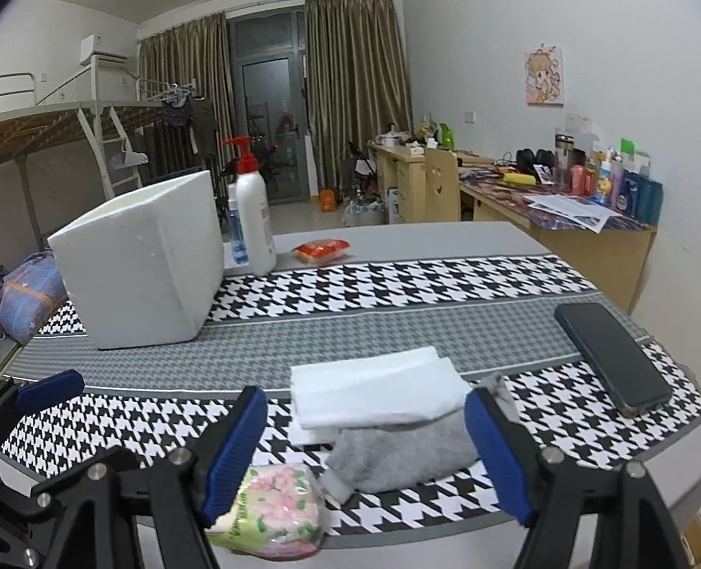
> What's the distance to the grey sock at (406, 452) from the camera position? Tell me briefly.
17.4 cm from the camera.
> Please determine how far apart the white foam box at (141, 275) and the dark phone at (612, 356) are. Tell me briefly.
~46.7 cm
> How far into the scene is the red snack packet at (321, 250), counting from the camera? Tell me briefly.
I'd estimate 44.8 cm.
